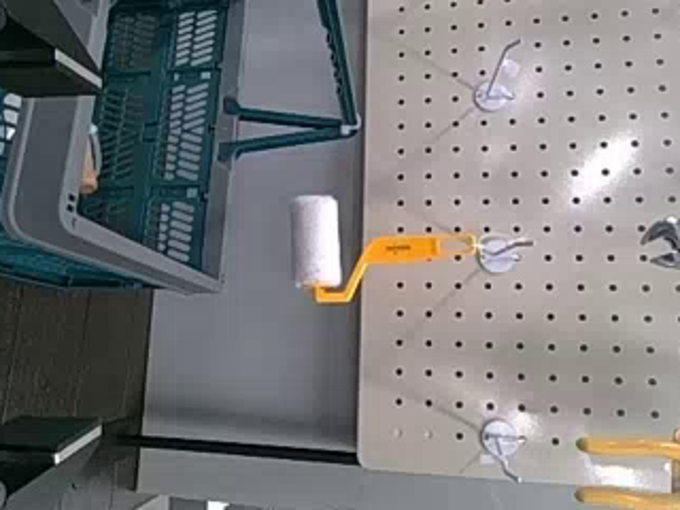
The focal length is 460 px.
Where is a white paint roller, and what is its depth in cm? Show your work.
Location: (313, 209)
Edges: (316, 196), (316, 285)
Span in the image = 285 - 196 = 89 px
True span: about 7.5 cm
Distance = focal length * true span / span in the image = 460 * 7.5 / 89 = 38.8 cm
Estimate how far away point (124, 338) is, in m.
0.507
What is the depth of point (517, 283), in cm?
45.2
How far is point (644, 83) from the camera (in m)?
0.461
